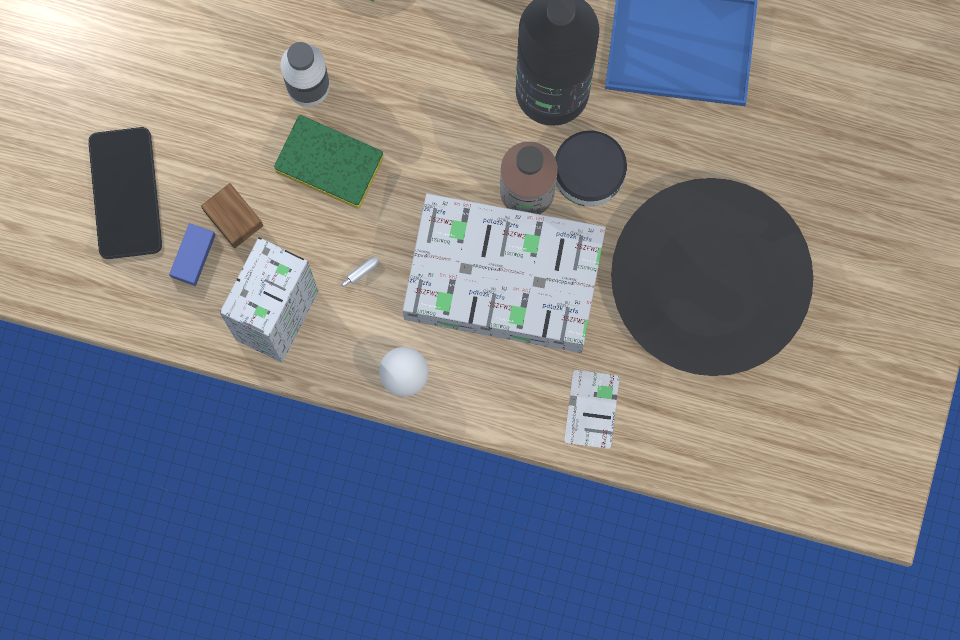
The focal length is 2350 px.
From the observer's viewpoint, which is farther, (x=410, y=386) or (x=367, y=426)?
(x=367, y=426)

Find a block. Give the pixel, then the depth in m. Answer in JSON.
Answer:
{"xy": [192, 254], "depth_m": 2.725}

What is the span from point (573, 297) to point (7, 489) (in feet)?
3.463

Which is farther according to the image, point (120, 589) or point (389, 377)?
point (120, 589)

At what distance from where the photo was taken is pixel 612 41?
109.36 inches

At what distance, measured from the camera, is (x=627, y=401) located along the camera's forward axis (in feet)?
8.899

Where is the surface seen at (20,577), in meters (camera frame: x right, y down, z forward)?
(-0.648, 0.363, 3.314)

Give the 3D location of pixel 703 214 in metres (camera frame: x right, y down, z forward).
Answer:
(0.261, -0.123, 2.745)

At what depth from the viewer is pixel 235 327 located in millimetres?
2612

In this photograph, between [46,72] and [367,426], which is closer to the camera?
[46,72]

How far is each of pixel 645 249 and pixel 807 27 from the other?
1.103ft

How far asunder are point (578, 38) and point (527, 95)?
0.617ft

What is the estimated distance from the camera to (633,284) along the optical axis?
272.4 cm

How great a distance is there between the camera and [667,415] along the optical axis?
2.709 meters

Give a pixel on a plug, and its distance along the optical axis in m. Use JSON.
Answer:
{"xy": [361, 271], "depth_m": 2.729}

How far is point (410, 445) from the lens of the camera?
3.347 metres

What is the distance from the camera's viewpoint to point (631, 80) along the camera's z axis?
278.0cm

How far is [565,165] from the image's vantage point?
8.949 feet

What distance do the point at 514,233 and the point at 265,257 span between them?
0.302 m
